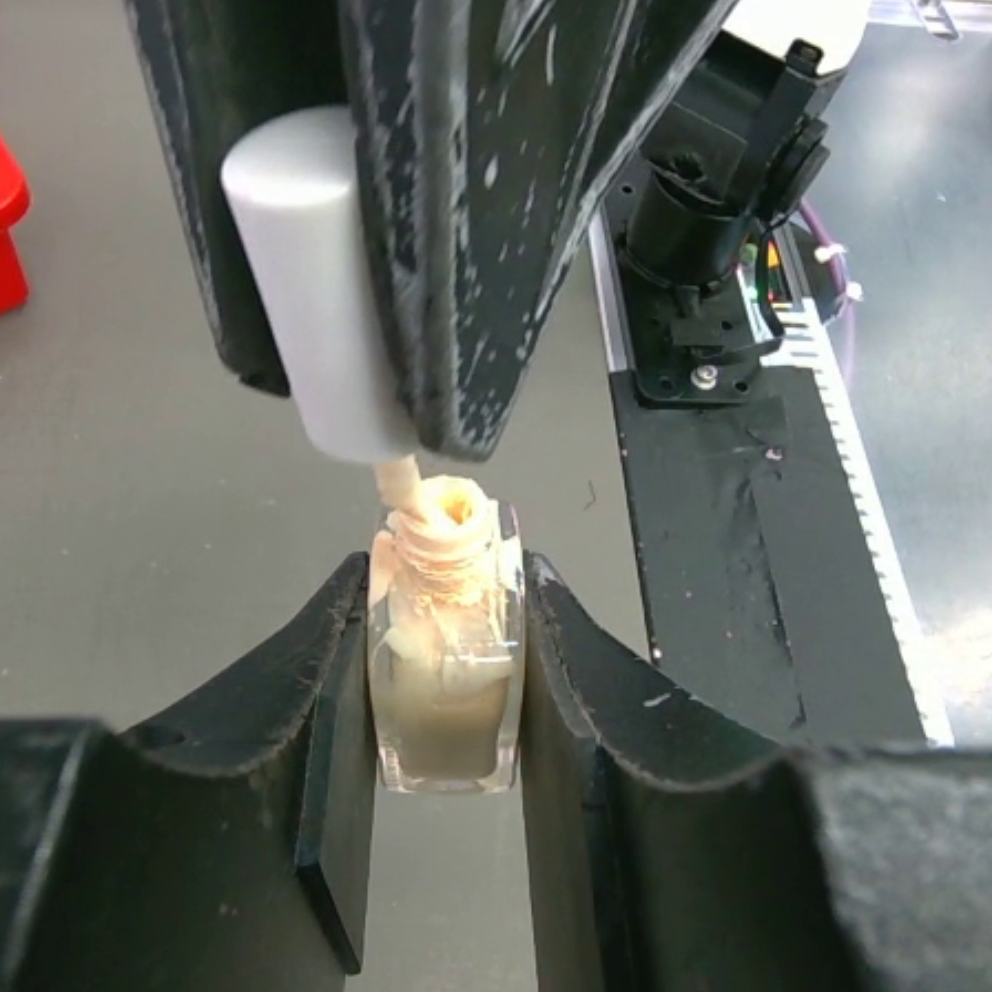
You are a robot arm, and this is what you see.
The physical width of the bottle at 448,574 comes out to 1.9 cm.
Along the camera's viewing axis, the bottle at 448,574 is 10.9 cm out.
